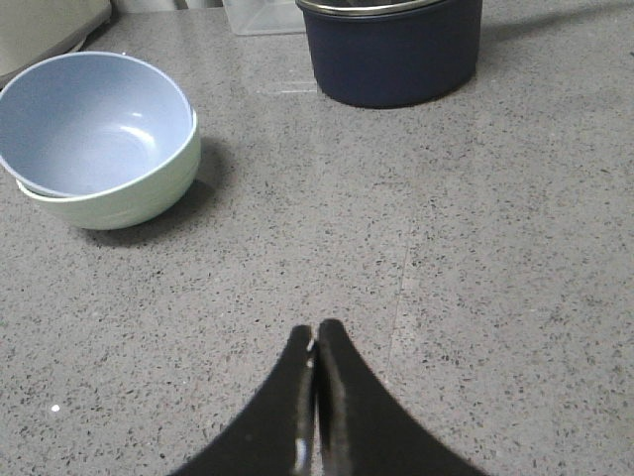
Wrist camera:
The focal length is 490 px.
the point at [146, 329] or the point at [618, 139] nearer to camera
Tell me briefly.
It looks like the point at [146, 329] is nearer.
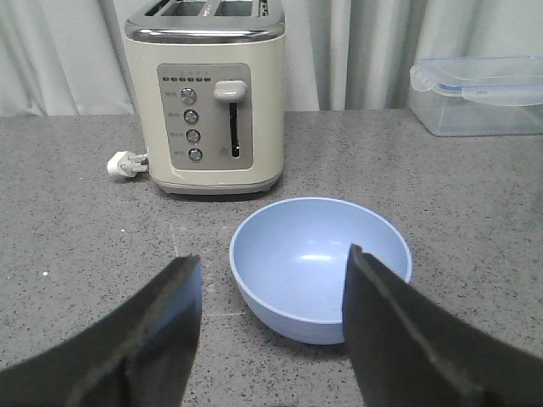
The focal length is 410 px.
the point at [193, 131] or the point at [31, 96] nearer to camera
Tell me briefly.
It looks like the point at [193, 131] is nearer.
